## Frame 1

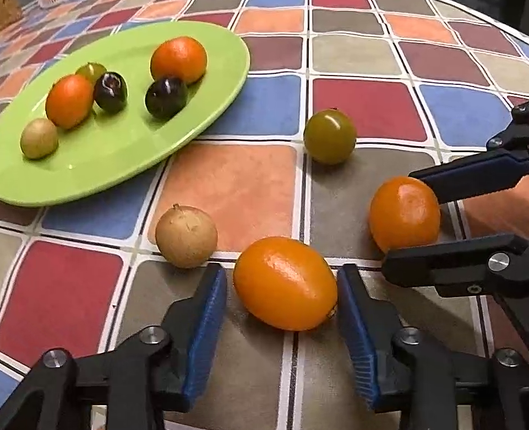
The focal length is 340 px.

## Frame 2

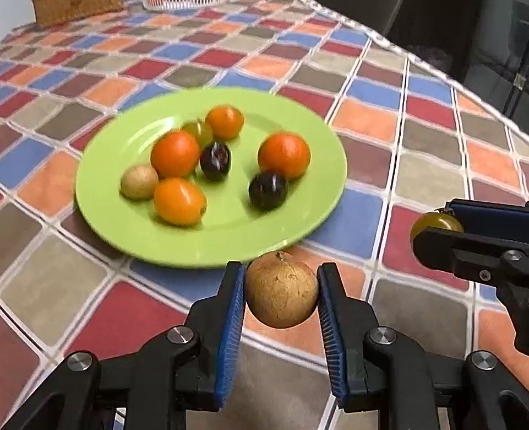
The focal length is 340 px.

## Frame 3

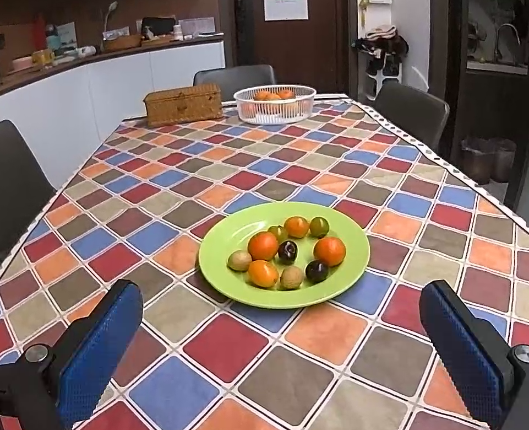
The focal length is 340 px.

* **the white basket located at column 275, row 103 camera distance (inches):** 35.5
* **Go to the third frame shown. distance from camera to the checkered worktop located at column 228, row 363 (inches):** 12.3
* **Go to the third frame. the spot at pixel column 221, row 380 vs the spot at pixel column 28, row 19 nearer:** spot at pixel column 221, row 380
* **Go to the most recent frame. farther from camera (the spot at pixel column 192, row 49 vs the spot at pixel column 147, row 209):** spot at pixel column 192, row 49
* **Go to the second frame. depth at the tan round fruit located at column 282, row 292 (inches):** 4.3
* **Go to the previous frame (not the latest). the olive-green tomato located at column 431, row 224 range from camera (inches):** 5.6
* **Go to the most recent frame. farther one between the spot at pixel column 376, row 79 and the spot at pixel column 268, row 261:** spot at pixel column 376, row 79
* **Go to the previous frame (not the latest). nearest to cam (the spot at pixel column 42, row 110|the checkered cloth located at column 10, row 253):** checkered cloth located at column 10, row 253
